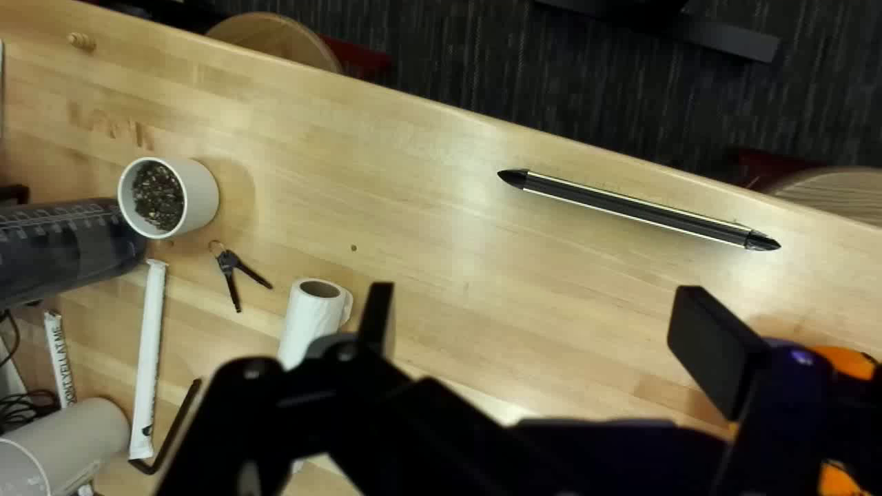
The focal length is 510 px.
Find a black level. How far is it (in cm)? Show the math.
Pixel: (637, 209)
Endpoints: (498, 173), (780, 247)
Size in pixels = √((780 − 498)² + (247 − 173)²) = 292 px
Real size ≈ 23.4 cm
Depth = focal length × real size ÷ size in pixels = 510 × 23.4 ÷ 292 = 40.9 cm
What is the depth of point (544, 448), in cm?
8.0
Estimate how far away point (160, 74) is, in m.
0.55
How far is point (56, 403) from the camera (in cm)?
66.4
